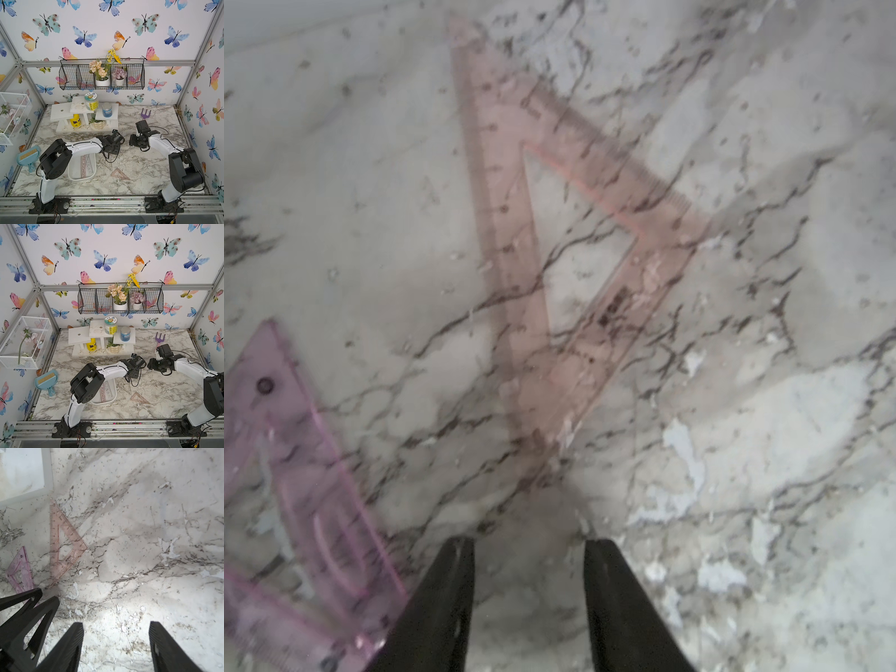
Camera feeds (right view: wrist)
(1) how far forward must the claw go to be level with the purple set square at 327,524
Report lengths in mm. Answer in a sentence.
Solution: In the pointing direction, the distance still to close between the jaws and the purple set square at 327,524 is 6 millimetres.
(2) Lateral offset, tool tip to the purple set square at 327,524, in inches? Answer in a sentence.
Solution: The side offset from the fingertips to the purple set square at 327,524 works out to 2.1 inches left.
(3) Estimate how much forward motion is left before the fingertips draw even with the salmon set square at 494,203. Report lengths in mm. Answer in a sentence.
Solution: Along where the gripper points, the separation between its tips and the salmon set square at 494,203 is 43 millimetres.
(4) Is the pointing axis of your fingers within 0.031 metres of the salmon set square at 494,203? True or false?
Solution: False
